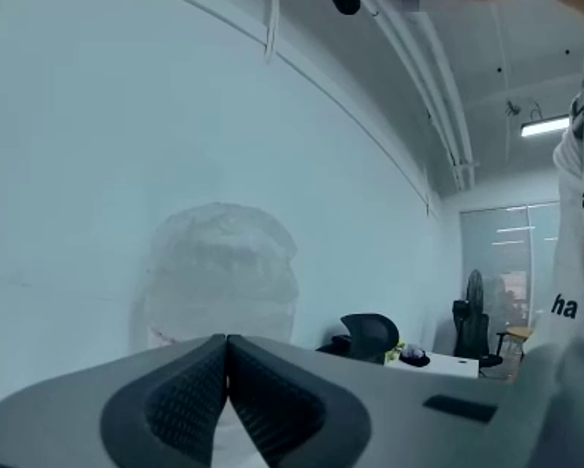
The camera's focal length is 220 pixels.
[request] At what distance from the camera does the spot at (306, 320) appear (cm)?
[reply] 79.7 centimetres
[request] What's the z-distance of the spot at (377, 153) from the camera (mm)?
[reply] 1459 millimetres
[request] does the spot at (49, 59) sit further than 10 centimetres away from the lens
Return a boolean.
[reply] True
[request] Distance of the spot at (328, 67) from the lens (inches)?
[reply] 43.9 inches
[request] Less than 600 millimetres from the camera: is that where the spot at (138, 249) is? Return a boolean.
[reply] True
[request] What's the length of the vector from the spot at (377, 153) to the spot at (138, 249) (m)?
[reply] 1.497 metres
